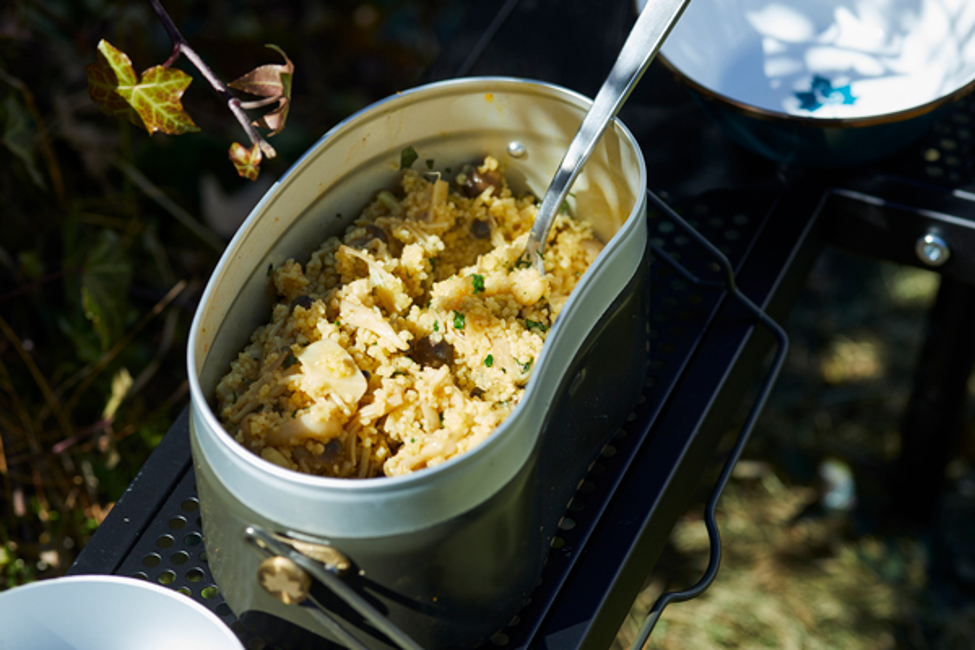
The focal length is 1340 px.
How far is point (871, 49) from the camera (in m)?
0.573
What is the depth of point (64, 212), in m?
0.665
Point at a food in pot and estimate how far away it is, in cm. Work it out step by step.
Position in the image: (405, 330)
Edge pixels: (249, 447), (567, 216)
Apparent size = √((567 - 249)² + (447 - 216)²) = 393 px
Real size ≈ 13.0 cm
Depth = focal length · real size / apparent size = 1340 · 13.0 / 393 = 44.3 cm
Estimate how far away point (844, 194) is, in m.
0.567
